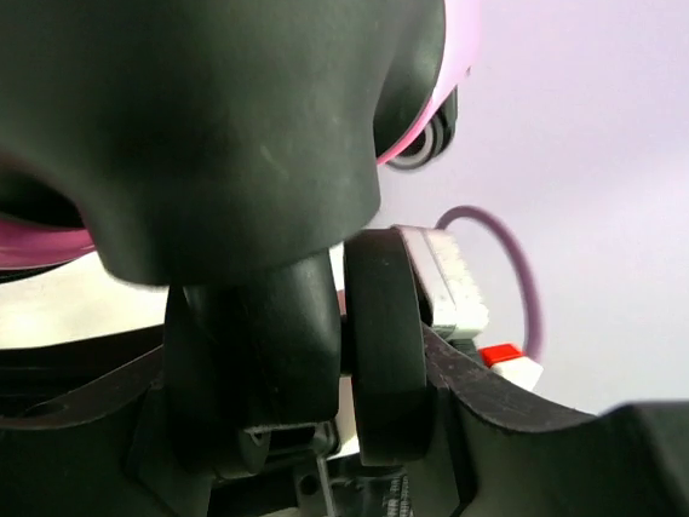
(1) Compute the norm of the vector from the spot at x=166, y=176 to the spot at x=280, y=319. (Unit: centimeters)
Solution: 3
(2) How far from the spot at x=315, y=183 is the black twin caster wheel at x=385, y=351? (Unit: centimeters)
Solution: 4
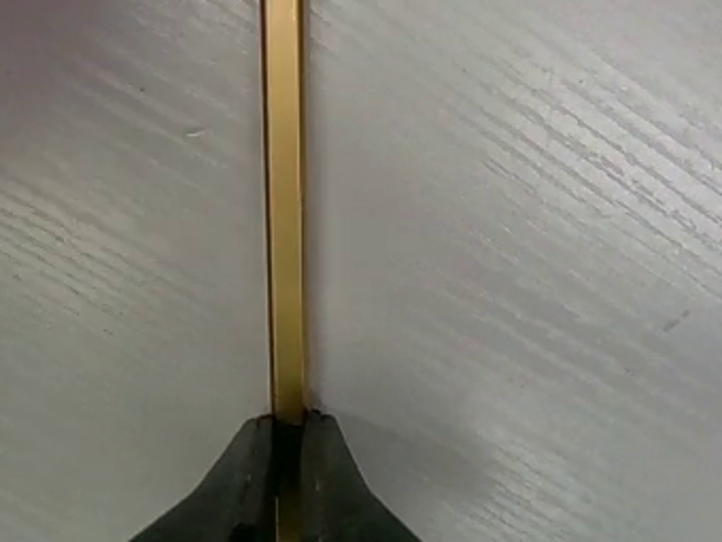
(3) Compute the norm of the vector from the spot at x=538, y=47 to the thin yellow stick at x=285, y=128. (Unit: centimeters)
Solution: 4
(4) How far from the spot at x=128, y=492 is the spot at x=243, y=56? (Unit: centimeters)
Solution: 8
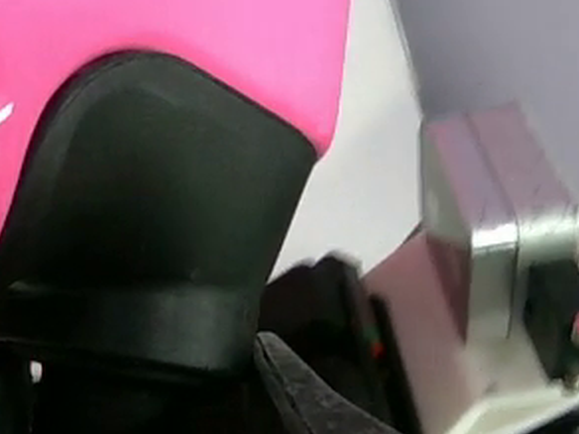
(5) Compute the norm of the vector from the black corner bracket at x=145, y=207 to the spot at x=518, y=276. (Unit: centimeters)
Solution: 9
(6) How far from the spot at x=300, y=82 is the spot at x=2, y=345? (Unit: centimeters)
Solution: 7
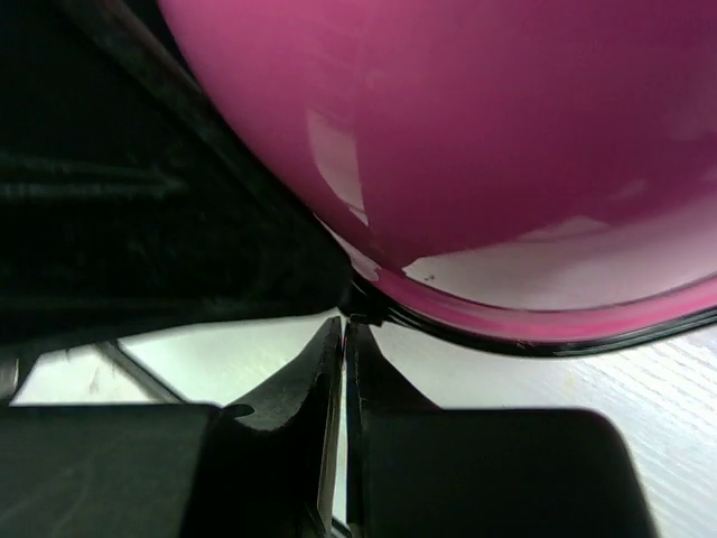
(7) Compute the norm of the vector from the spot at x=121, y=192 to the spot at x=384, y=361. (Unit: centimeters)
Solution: 7
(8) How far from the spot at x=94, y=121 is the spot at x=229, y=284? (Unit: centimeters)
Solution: 3
